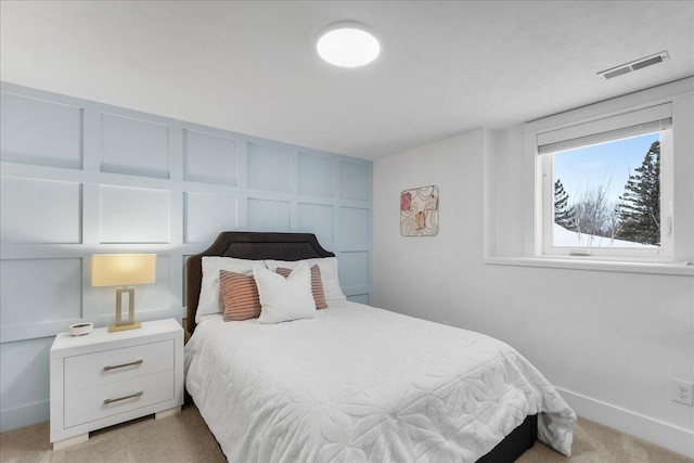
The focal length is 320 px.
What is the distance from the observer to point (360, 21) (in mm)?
1498

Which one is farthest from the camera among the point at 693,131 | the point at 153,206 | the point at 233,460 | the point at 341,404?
the point at 153,206

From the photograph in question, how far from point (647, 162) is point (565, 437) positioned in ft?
6.32

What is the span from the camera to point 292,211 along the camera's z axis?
343cm

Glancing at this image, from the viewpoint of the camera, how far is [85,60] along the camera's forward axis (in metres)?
1.84

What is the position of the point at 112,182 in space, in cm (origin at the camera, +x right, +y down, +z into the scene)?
(-179, -37, 243)

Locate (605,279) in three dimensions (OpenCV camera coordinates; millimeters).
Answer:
(1768, 326, 2188)

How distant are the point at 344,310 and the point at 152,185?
1.87 m

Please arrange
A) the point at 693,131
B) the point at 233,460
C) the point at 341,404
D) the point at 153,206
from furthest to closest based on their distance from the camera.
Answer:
the point at 153,206 > the point at 693,131 > the point at 233,460 > the point at 341,404

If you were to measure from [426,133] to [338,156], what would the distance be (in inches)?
44.1

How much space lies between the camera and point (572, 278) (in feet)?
7.69

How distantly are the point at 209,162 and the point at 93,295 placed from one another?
4.54 ft

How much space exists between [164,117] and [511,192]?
10.2ft

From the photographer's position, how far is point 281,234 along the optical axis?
127 inches

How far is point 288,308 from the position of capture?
7.82 ft

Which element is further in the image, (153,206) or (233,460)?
(153,206)

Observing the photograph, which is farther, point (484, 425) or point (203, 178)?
point (203, 178)

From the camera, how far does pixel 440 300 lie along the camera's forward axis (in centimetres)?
324

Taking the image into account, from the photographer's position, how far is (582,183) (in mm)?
2602

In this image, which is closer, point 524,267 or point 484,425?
point 484,425

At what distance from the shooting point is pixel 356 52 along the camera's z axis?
5.65ft

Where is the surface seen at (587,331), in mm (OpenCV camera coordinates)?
(1697, 705, 2260)

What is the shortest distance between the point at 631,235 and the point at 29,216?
13.9 ft
